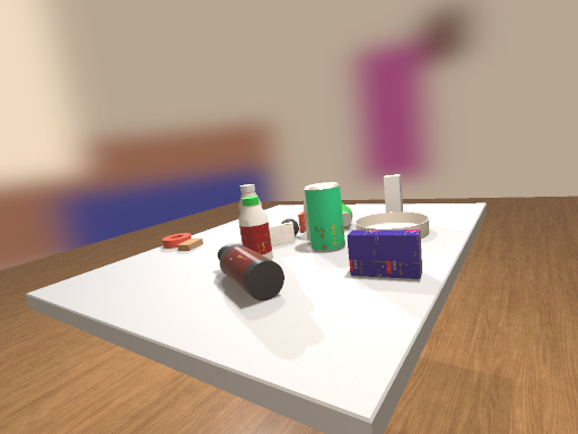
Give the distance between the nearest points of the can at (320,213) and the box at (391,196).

16.9 cm

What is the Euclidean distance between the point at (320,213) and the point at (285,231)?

12.7 cm

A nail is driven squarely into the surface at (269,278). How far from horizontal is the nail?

0 degrees

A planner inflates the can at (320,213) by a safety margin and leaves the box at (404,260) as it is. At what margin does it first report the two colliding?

9.8 cm

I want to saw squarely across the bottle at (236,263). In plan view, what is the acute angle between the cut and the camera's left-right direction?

27 degrees

